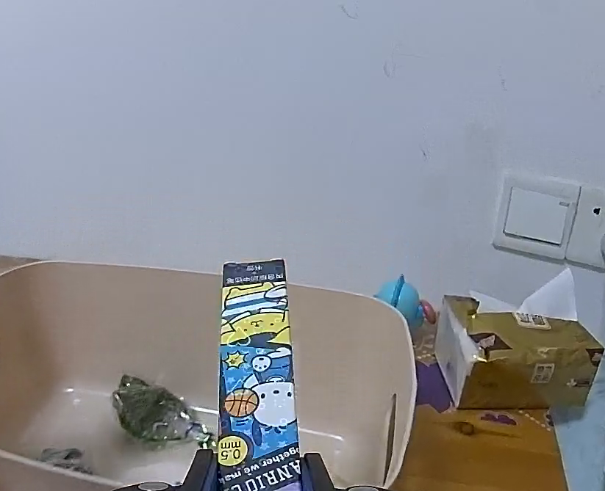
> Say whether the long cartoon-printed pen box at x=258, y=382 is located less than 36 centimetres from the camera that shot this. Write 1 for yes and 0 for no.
1
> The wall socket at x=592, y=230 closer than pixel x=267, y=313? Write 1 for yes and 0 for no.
0
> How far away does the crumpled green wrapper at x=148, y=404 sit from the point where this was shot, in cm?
The crumpled green wrapper at x=148, y=404 sits about 37.6 centimetres away.
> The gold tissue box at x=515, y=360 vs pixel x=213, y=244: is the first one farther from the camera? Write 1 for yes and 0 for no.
0
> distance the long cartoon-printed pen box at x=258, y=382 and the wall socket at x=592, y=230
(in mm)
They're about 521 millimetres apart.
